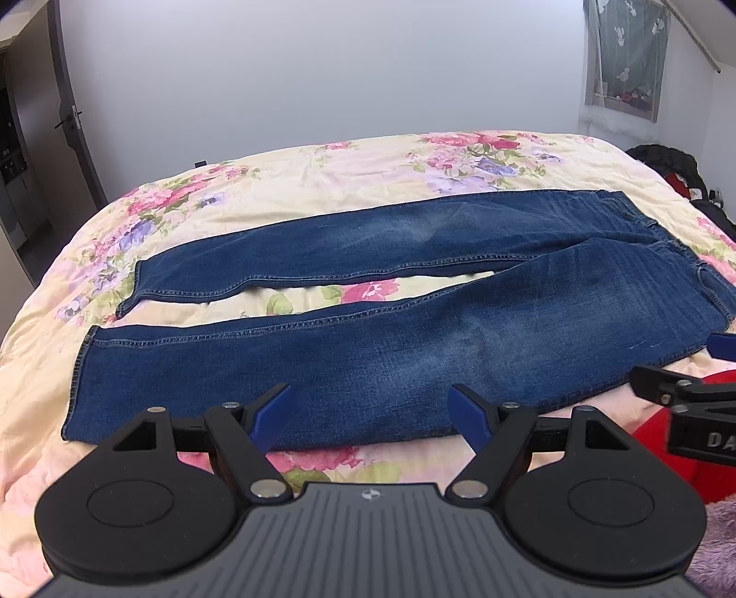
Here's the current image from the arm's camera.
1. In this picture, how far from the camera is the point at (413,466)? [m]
0.273 meters
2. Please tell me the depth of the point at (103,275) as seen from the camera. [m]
0.511 meters
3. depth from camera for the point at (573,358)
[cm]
32.8 centimeters
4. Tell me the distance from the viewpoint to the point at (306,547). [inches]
1.8 inches
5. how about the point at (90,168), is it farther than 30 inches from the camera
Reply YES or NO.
YES
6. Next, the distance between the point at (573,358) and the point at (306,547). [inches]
14.5 inches
